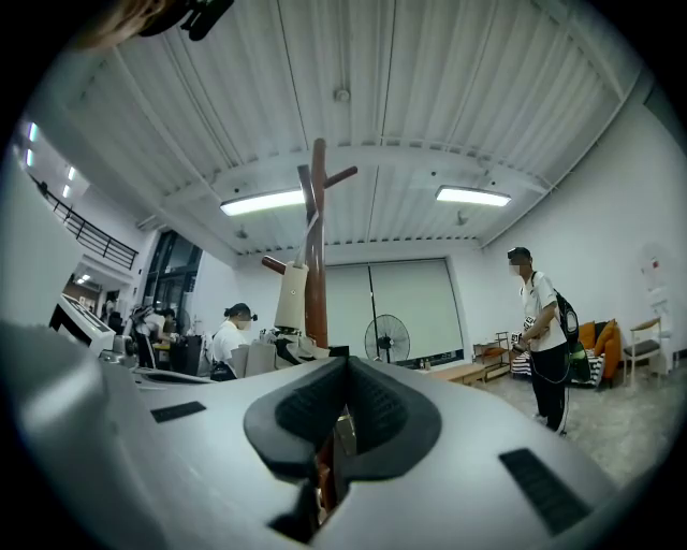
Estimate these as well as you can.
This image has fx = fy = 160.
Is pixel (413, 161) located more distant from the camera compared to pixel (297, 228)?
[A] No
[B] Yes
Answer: [A] No
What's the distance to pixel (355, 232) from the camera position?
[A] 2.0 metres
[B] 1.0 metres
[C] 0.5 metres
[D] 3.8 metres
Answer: [D] 3.8 metres
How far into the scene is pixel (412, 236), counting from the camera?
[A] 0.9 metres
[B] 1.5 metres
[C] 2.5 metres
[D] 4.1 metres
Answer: [D] 4.1 metres
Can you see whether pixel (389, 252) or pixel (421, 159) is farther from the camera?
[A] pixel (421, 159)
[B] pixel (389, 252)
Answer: [B] pixel (389, 252)
